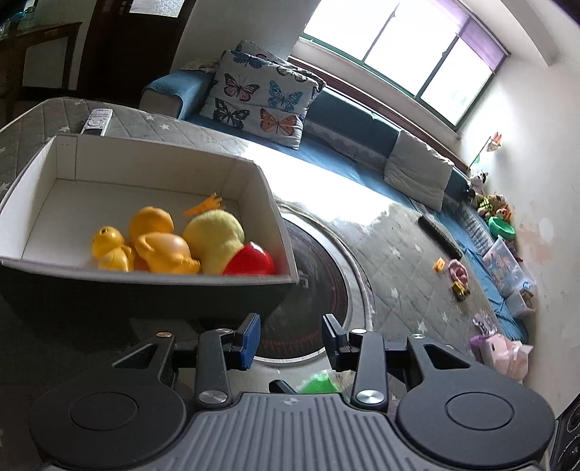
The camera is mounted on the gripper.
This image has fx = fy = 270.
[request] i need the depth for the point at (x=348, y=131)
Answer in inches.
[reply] 68.1 inches
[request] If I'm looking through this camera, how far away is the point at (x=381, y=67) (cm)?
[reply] 206.6 centimetres
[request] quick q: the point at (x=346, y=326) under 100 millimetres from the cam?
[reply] No
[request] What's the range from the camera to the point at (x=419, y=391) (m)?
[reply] 0.057 metres
